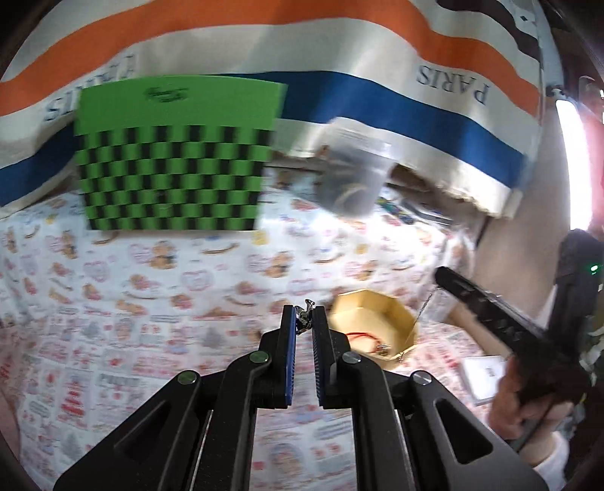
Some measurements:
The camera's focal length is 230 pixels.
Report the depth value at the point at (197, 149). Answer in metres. 0.150 m
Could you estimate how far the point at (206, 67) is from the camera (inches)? 7.7 in
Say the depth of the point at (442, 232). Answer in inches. 13.0 in
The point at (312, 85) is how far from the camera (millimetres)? 207 mm
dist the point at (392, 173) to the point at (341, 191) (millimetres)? 185 mm
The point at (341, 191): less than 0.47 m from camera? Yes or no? Yes
